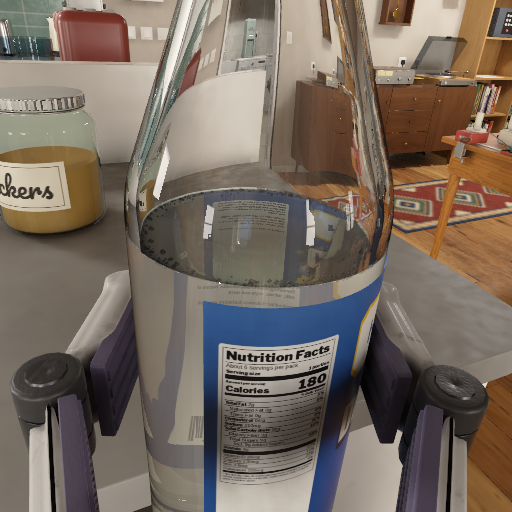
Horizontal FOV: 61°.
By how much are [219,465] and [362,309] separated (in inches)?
2.07

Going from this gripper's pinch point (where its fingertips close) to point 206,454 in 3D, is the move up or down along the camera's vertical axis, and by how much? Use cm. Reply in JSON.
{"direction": "down", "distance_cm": 2.7}

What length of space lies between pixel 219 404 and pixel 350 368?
0.03 metres

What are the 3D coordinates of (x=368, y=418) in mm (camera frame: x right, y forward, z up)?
(81, 312, -117)

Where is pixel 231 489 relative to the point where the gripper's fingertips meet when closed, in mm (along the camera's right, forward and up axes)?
(-5, -25, -38)

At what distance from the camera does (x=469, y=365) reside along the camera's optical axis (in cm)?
33.8

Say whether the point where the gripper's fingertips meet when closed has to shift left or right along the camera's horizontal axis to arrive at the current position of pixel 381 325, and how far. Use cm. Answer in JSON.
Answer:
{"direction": "right", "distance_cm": 3.6}

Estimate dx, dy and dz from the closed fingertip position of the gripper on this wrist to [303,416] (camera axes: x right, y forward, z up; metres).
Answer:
(0.013, -0.034, -0.016)

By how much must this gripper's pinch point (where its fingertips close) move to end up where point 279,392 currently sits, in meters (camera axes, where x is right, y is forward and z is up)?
(0.007, -0.040, -0.009)

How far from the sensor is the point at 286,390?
0.10 meters

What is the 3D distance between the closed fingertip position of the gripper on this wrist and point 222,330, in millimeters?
48

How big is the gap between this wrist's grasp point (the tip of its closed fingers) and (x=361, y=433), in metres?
0.31

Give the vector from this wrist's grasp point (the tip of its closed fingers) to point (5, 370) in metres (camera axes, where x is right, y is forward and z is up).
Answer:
(-0.177, 0.174, -0.060)

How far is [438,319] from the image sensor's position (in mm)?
389

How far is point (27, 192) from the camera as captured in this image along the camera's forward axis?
1.529 ft

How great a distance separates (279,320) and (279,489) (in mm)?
54

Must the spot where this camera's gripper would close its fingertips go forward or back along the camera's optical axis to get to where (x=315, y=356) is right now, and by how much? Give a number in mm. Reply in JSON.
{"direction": "back", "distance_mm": 42}

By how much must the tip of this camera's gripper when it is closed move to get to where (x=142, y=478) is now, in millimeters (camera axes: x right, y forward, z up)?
(-62, 109, -104)

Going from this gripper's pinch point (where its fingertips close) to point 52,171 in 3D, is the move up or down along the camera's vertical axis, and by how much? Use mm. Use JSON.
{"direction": "up", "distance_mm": 112}

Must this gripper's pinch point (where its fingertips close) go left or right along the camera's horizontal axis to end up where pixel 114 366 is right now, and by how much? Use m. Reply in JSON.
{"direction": "left", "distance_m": 0.032}
